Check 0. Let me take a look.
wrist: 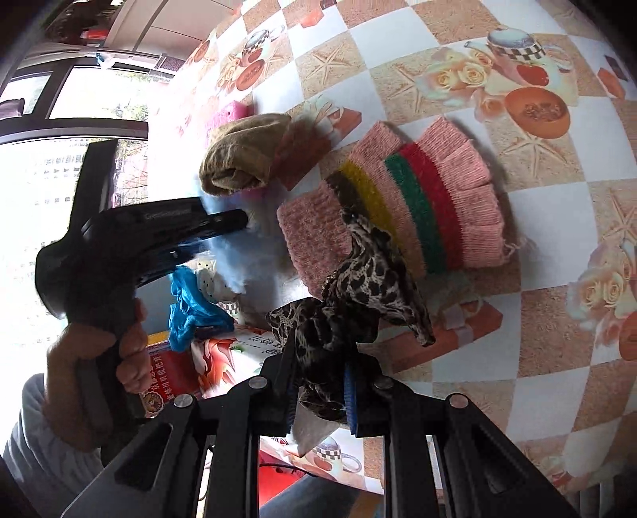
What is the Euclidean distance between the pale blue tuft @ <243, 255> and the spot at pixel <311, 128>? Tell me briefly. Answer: It comes to 125 millimetres.
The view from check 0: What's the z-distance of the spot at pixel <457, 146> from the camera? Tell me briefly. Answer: Roughly 120 millimetres from the viewpoint.
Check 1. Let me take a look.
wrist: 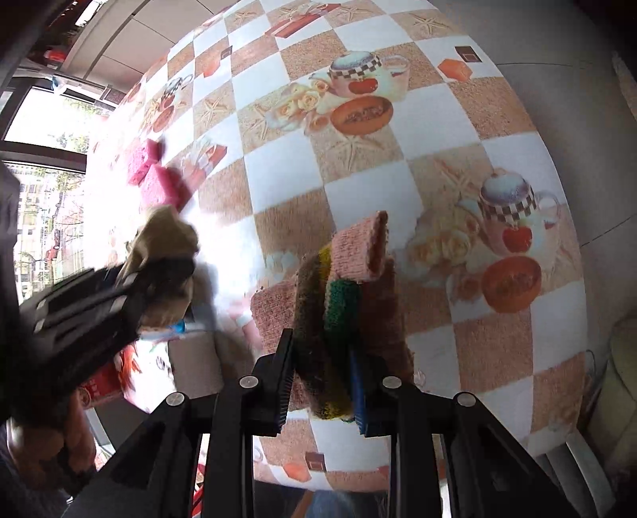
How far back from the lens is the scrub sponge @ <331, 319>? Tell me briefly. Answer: 110 millimetres or so.
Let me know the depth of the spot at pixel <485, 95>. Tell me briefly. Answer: 131 millimetres or so.
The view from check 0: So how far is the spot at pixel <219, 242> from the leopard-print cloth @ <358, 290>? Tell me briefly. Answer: ~136 millimetres
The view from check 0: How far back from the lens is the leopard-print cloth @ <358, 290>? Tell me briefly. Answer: The camera is 110 millimetres from the leopard-print cloth @ <358, 290>.
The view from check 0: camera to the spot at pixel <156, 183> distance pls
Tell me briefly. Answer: Estimated at 399 millimetres.
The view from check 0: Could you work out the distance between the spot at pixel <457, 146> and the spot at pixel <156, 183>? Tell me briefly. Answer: ~517 millimetres
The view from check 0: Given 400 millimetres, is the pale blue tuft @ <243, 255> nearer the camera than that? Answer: yes
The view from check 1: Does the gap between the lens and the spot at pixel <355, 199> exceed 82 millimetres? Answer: yes
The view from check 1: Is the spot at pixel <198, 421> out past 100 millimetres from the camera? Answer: no
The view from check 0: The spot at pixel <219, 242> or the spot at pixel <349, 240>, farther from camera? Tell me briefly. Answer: My answer is the spot at pixel <219, 242>.
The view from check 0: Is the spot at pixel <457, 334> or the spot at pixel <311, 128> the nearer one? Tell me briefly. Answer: Going with the spot at pixel <457, 334>.
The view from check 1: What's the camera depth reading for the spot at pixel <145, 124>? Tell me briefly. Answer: Around 275 millimetres.
